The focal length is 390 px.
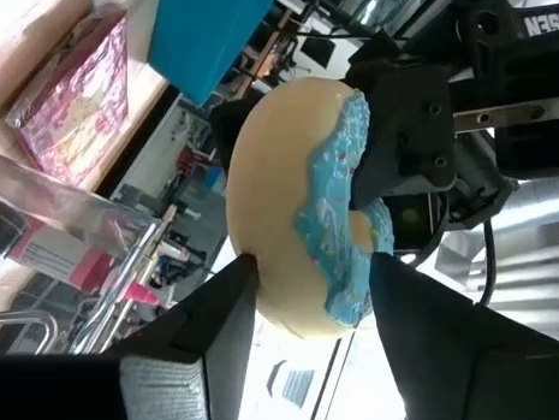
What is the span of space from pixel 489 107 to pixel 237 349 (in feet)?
0.540

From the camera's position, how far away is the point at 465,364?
0.061 m

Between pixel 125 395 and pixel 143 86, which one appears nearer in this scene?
pixel 125 395

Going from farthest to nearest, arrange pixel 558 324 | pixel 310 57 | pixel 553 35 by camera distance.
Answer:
1. pixel 310 57
2. pixel 558 324
3. pixel 553 35

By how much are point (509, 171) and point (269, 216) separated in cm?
14.1

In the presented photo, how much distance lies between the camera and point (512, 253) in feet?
9.542

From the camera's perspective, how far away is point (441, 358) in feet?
0.225

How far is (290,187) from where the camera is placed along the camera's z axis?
0.105m

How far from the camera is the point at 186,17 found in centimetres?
34.0

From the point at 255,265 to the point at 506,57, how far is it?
0.485ft

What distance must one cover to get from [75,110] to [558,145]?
27.3cm

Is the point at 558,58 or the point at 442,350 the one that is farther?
the point at 558,58

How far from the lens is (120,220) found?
0.139 meters

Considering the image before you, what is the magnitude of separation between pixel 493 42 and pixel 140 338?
29.1 cm

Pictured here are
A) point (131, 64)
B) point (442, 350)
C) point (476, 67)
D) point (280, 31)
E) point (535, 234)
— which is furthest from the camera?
point (280, 31)

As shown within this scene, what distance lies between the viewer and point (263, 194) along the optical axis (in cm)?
10.7

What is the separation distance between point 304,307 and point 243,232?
0.027 metres

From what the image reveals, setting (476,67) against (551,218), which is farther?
(551,218)

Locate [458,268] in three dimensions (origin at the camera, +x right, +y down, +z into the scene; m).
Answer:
(1.418, 0.466, 3.064)

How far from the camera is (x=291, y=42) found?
13.257 ft

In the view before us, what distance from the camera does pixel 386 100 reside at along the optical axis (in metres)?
0.159

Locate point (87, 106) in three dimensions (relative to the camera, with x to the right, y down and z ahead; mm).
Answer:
(-129, -69, 262)

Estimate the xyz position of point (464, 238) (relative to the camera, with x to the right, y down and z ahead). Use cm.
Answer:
(147.0, 22.9, 307.1)
